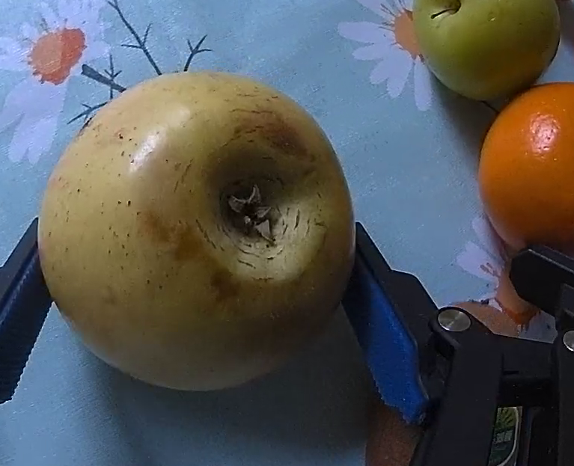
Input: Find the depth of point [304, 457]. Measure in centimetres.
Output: About 12.9 cm
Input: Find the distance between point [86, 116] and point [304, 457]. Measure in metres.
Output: About 0.125 m
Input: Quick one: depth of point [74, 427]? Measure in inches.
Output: About 4.6 in
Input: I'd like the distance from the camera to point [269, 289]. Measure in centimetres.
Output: About 7.8 cm
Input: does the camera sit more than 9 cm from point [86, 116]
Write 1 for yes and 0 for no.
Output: 1
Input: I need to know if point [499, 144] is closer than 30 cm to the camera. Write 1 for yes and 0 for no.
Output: 1
